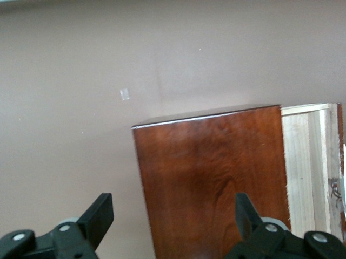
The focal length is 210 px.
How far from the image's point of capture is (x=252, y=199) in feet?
1.21

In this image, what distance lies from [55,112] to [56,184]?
0.683 feet

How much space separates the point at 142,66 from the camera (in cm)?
54.9

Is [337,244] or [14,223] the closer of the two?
[337,244]

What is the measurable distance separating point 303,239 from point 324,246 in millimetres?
12

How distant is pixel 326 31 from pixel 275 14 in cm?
13.1

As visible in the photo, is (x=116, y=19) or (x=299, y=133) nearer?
(x=299, y=133)

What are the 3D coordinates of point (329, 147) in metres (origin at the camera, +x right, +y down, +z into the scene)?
(0.294, 0.030, 0.395)

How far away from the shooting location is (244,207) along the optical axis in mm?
126

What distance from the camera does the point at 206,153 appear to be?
36.2 cm

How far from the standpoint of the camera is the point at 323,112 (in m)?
0.39

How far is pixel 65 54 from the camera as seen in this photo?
1.821 feet

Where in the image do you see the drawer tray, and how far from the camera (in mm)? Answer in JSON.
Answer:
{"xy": [309, 162], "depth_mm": 447}

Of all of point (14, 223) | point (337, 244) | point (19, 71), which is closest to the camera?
point (337, 244)

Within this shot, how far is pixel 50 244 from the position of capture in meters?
0.10

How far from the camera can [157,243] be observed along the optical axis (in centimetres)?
38.7

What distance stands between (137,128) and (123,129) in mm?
225

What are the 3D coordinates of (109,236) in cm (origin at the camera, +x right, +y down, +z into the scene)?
(-19.3, 31.1, 61.5)
